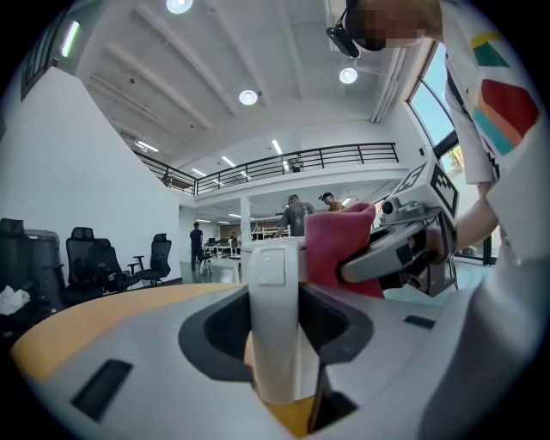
Estimate, in the real 3D scene, the distance from the surface at (x=187, y=142) to the surface at (x=210, y=170). In metres, please. In the real scene, the surface at (x=187, y=142) and the surface at (x=210, y=170) are separated by 2.44 meters, point to point.
Which is the more distant of the surface at (x=251, y=106) and the surface at (x=192, y=135)? In terms of distance to the camera, between the surface at (x=251, y=106) and the surface at (x=192, y=135) the larger belongs to the surface at (x=192, y=135).
Verify: the surface at (x=187, y=142) has smaller depth from the camera than the surface at (x=340, y=151). Nope
